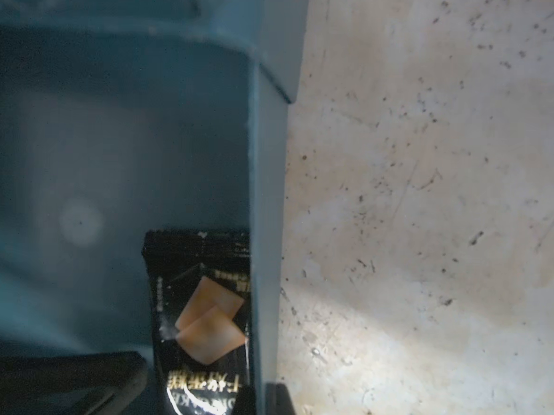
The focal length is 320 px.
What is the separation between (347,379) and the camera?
13.4 centimetres

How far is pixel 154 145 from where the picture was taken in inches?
5.01

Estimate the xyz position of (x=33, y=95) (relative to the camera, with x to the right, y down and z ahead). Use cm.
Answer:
(-10.3, -4.4, 12.9)

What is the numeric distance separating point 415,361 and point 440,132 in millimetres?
82

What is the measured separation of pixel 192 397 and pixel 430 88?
0.134 meters

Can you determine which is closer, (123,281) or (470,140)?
(470,140)

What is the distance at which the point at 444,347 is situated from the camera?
0.124 metres

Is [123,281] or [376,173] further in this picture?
[123,281]

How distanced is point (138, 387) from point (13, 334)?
0.278ft

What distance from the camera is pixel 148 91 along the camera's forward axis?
122 mm

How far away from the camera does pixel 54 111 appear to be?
0.423ft

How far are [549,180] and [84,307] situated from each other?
19.4 cm

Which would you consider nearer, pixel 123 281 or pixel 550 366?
pixel 550 366

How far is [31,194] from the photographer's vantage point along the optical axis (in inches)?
5.48

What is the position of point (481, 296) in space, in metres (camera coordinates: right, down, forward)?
(0.073, 0.030, 0.118)

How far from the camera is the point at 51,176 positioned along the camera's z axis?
0.136 metres

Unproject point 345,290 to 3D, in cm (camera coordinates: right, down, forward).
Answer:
(2.7, 3.1, 12.7)

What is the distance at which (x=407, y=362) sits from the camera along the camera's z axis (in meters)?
0.127

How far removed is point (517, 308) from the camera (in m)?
0.116

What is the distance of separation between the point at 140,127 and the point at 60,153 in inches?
1.58

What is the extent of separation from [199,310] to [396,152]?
8.9 cm
